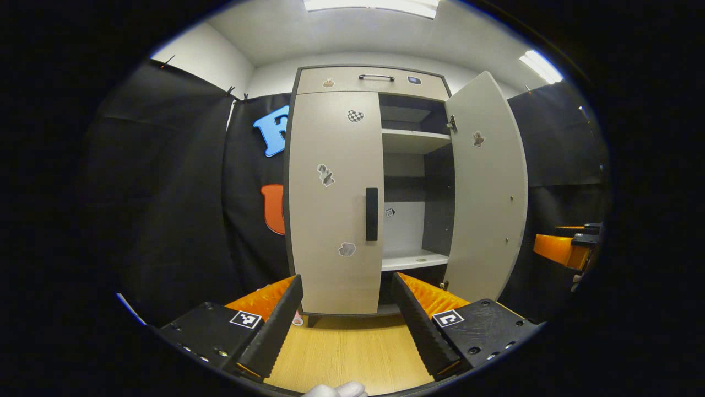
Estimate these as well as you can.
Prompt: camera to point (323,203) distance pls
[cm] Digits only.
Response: 43.2

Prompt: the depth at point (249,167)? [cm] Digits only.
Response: 81.7

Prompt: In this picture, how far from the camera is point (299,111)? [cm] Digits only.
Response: 41.3

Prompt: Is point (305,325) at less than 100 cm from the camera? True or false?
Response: True.

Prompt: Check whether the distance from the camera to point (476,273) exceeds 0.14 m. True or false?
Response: True.

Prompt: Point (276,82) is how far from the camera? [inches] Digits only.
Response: 43.1

